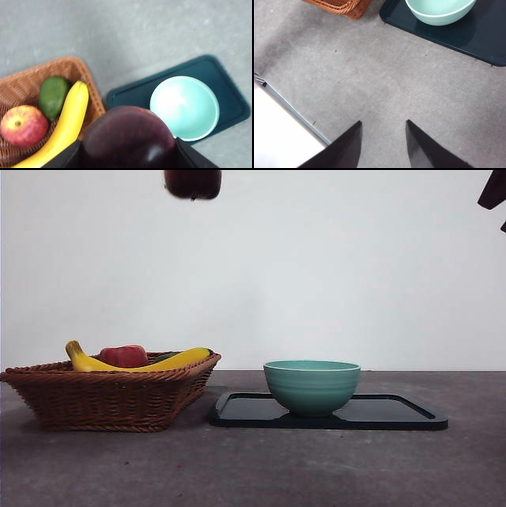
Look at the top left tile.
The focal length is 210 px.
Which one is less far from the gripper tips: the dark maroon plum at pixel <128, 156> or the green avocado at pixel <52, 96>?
The dark maroon plum.
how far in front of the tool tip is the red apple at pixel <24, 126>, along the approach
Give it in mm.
Roughly 198 mm.
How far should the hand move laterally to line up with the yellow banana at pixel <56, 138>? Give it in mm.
124 mm left.
